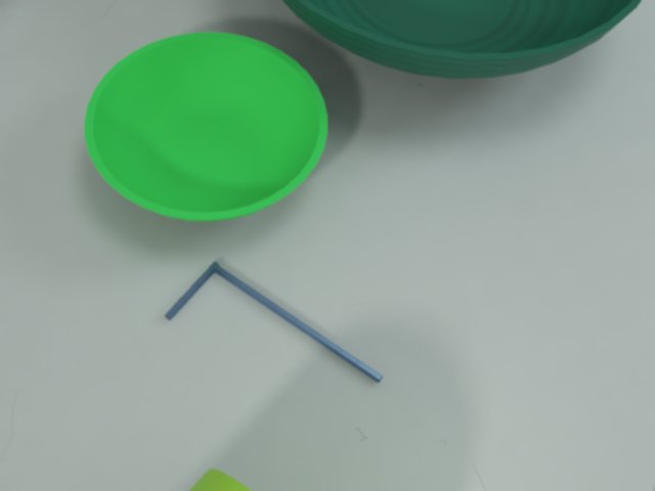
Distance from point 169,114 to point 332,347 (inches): 5
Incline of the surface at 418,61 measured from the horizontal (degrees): 70
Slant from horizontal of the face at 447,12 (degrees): 0
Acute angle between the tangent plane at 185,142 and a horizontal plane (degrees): 0
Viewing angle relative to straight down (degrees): 31
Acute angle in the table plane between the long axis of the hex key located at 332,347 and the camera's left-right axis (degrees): 35
